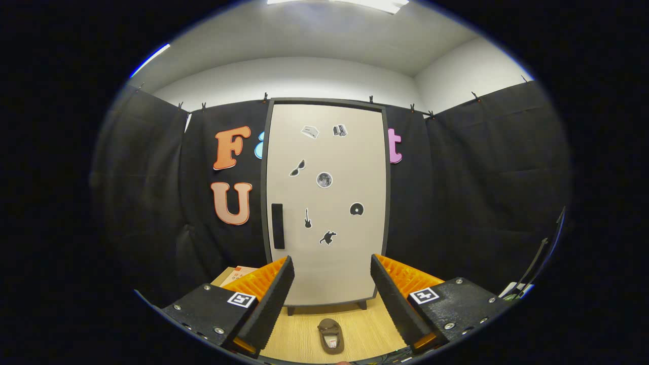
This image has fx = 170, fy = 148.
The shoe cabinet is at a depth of 46 centimetres.
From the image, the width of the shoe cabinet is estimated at 37 centimetres.
